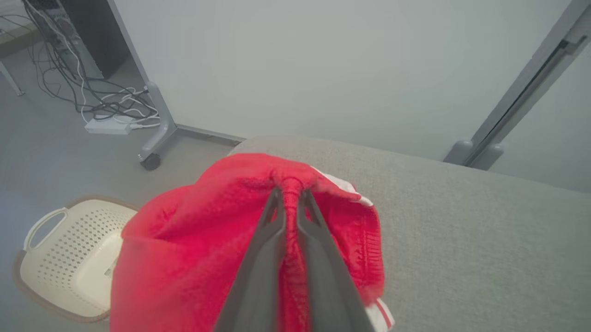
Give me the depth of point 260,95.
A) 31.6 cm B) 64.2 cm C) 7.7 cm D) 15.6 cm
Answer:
B
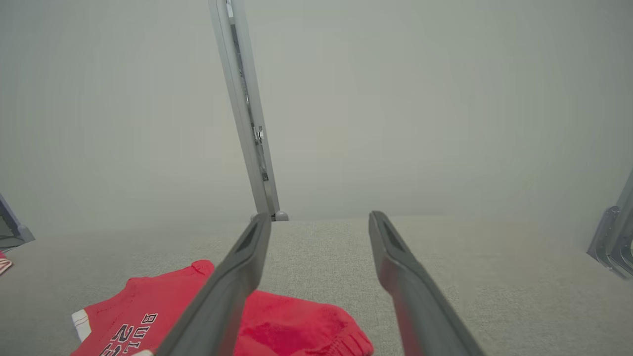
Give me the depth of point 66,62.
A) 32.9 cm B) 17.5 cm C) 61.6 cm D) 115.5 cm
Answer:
C
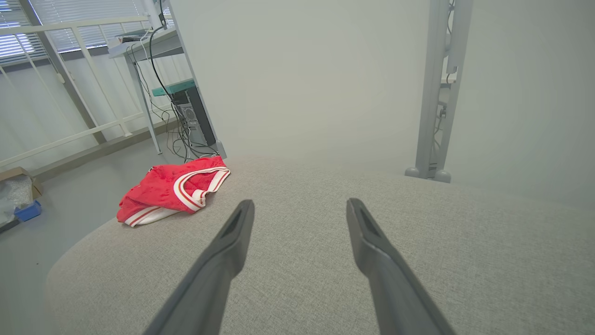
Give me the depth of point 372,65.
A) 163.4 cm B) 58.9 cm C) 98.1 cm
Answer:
B
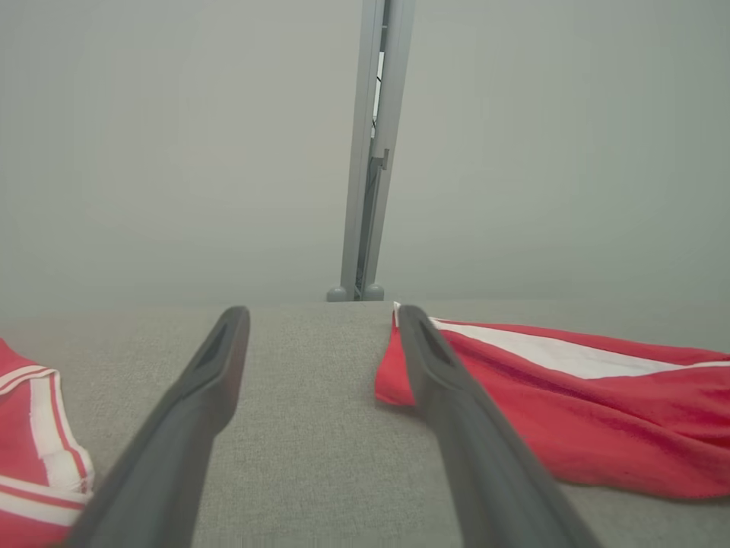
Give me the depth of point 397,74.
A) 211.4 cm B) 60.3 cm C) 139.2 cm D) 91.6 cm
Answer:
B
